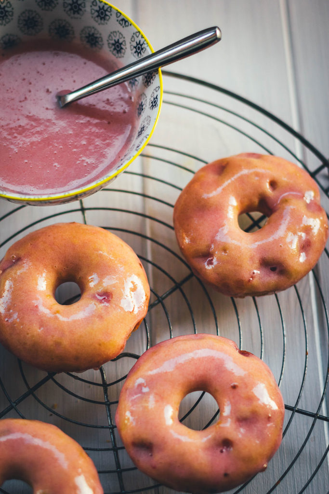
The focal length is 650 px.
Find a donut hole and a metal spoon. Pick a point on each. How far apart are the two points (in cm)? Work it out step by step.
Donut hole: at (198, 410), depth: about 36.9 cm
Metal spoon: at (147, 64), depth: about 32.7 cm
Difference across the image: about 18.5 cm
Depth difference = 36.9 - 32.7 = 4.2 cm
Distance = sqrt(difference across the image^2 + depth difference^2) = sqrt(18.5^2 + 4.2^2) = 19.0 cm
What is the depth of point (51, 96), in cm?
33.2
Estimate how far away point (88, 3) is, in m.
0.339
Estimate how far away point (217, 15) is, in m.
0.443
